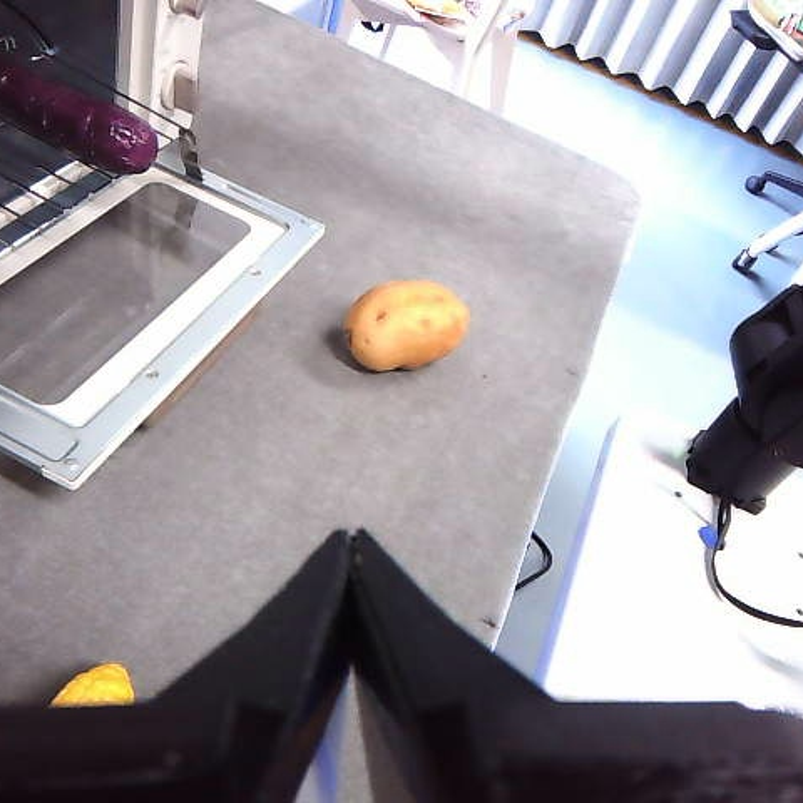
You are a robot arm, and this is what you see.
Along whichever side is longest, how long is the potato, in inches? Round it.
It measures roughly 4 inches.
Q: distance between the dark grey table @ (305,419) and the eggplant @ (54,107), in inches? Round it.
Around 10 inches.
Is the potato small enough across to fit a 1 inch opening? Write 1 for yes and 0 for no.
0
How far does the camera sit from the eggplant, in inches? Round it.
I'd say 18 inches.
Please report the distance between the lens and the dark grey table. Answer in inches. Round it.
Depth: 20 inches.
